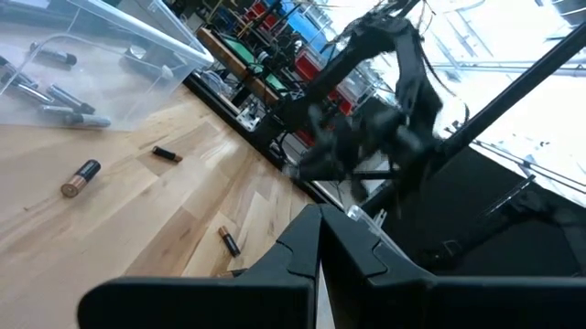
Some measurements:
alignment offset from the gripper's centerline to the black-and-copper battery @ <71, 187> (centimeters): left: 21 / down: 5
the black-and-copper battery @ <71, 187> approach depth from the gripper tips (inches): 6
